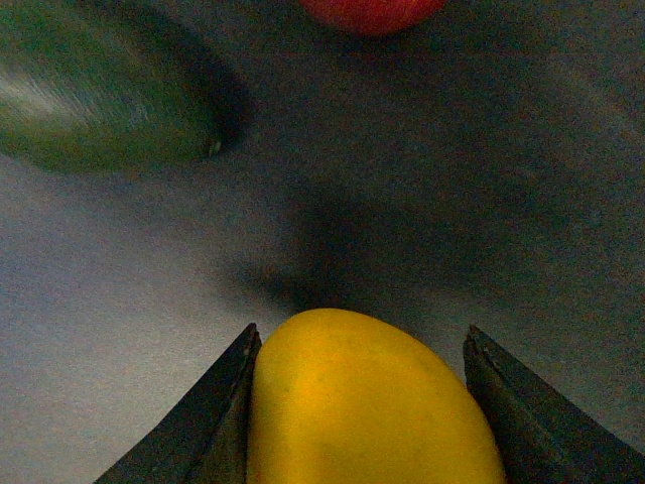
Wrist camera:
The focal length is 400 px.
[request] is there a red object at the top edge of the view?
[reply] yes
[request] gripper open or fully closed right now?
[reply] open, fingers are apart
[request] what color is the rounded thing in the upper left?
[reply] dark green
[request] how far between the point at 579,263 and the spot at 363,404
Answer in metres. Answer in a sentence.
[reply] The actual distance between the point at 579,263 and the spot at 363,404 is close to 0.141 m.
